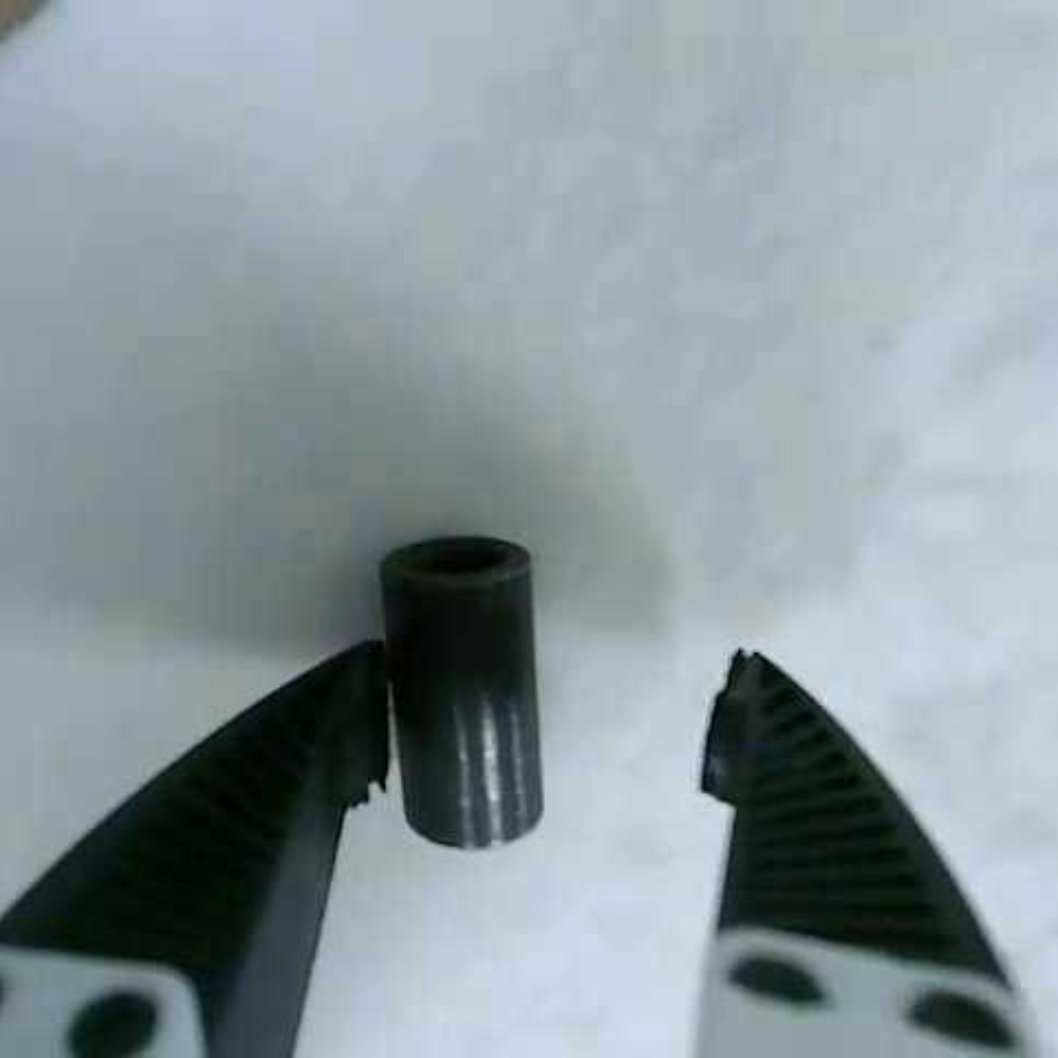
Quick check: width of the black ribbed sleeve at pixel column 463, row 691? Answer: 1.9 cm
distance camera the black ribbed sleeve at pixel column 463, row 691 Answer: 12.2 cm
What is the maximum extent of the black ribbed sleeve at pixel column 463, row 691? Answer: 4.0 cm
